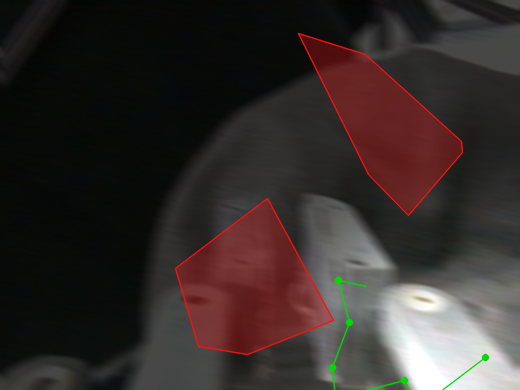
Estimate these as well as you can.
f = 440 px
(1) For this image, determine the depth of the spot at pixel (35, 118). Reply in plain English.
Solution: Seen from the camera, the spot at pixel (35, 118) lies at a depth of 1.040 metres.
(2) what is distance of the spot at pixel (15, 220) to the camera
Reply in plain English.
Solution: The image puts the spot at pixel (15, 220) at a depth of 1.078 metres.
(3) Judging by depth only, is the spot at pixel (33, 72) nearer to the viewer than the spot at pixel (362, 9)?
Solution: Yes.
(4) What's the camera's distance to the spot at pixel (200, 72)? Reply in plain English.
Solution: The spot at pixel (200, 72) appears at a camera distance of 1.233 metres.
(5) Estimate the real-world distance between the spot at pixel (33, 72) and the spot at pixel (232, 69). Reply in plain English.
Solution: Taking depth into account, the spot at pixel (33, 72) and the spot at pixel (232, 69) are 0.532 metres apart.
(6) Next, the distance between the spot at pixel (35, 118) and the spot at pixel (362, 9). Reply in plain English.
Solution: The estimated distance from the spot at pixel (362, 9) to the spot at pixel (35, 118) is 1.307 metres.
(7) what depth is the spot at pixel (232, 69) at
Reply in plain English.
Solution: In camera coordinates, the spot at pixel (232, 69) has a depth of 1.285 metres.
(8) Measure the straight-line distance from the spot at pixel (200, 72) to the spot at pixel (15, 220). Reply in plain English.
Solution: Going straight from the spot at pixel (200, 72) to the spot at pixel (15, 220) covers 0.624 metres.
